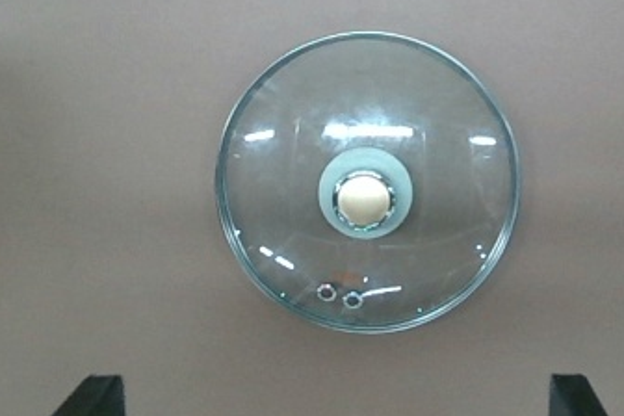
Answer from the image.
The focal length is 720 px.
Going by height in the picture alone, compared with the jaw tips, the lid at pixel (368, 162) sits higher.
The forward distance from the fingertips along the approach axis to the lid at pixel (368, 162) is 0.38 m.
